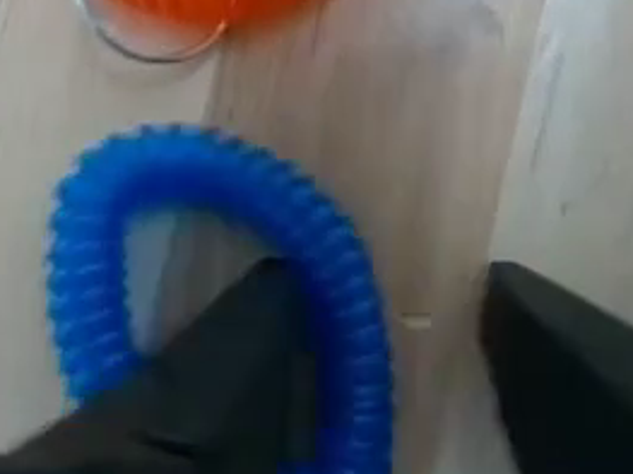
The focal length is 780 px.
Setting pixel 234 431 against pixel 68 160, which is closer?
pixel 234 431

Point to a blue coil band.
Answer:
(347, 299)

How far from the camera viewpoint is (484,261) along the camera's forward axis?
4.27 inches

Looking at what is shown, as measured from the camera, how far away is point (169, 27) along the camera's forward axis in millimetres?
108

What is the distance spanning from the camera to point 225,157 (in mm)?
99

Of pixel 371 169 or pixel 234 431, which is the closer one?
pixel 234 431

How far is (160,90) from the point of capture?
0.109 metres

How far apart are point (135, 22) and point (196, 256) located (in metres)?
0.034

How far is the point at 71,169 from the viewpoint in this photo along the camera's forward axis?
0.110 meters

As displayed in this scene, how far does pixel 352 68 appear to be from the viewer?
10.8cm

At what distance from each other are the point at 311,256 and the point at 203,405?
3.3 cm

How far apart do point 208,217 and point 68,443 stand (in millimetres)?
47

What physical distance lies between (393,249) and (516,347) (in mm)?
23

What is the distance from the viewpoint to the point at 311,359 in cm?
10.0

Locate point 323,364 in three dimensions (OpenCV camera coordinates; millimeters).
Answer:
(1, 16, 99)

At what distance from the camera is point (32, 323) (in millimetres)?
111

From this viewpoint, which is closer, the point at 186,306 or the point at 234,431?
the point at 234,431

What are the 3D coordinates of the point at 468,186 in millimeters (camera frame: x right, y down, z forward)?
(21, -7, 108)
